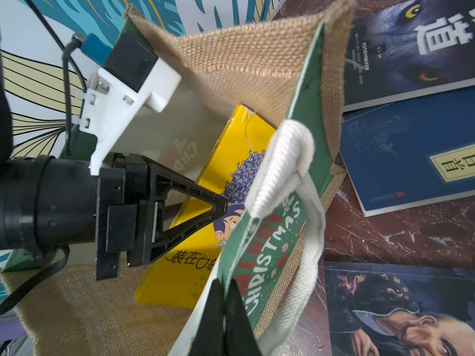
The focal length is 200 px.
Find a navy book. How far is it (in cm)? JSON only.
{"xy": [426, 150], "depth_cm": 22.4}
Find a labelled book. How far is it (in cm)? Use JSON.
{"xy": [426, 47], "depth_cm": 24.6}
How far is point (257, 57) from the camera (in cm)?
10.6
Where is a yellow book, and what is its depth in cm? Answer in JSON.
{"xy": [171, 286], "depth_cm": 20.9}
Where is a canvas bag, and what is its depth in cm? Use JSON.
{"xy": [240, 64], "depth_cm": 11.9}
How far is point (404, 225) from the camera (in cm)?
22.7
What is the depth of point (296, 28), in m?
0.085
